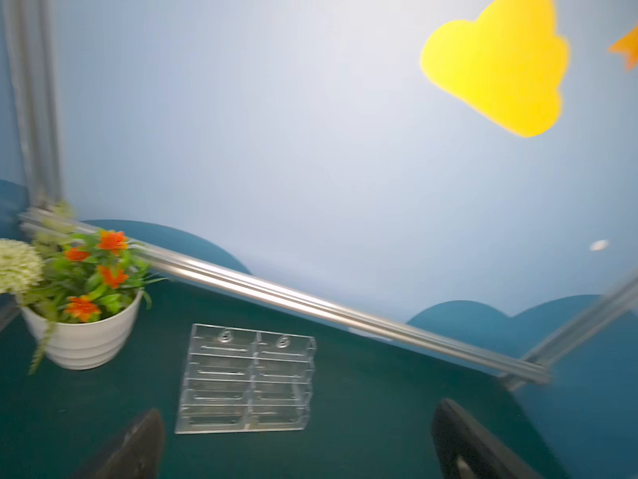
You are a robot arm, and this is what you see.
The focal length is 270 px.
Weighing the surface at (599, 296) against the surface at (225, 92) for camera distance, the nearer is the surface at (225, 92).
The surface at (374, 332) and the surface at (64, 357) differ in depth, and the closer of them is the surface at (64, 357).
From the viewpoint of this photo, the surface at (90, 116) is 38.6 centimetres away.
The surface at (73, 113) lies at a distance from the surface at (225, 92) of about 23.0 centimetres.
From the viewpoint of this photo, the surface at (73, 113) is 38.2 centimetres away.
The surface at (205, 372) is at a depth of 35.5 centimetres.
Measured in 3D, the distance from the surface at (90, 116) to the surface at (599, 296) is 110.8 centimetres.
